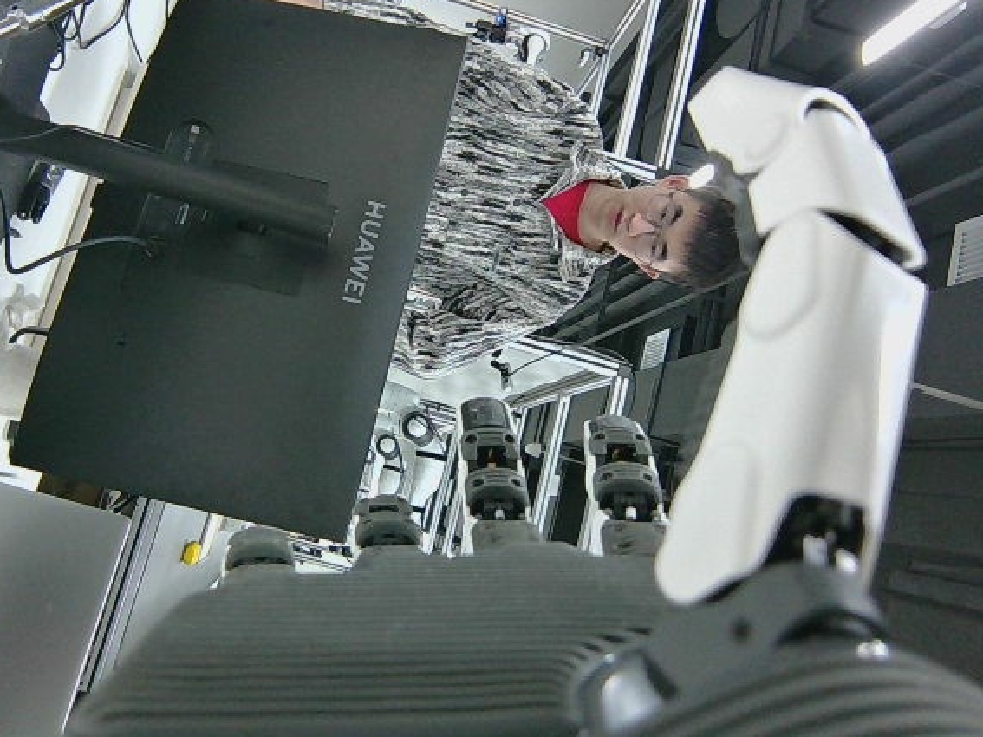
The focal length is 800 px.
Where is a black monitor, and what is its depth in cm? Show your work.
Position in the image: (210, 377)
Edges: (176, 501), (299, 9)
Size in pixels = √((299 − 176)² + (501 − 9)²) = 507 px
Actual size ≈ 51.1 cm
Distance from the camera = focal length × actual size ÷ size in pixels = 800 × 51.1 ÷ 507 = 80.6 cm
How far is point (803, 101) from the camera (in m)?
0.192
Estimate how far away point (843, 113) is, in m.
0.197
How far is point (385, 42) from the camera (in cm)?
83.4
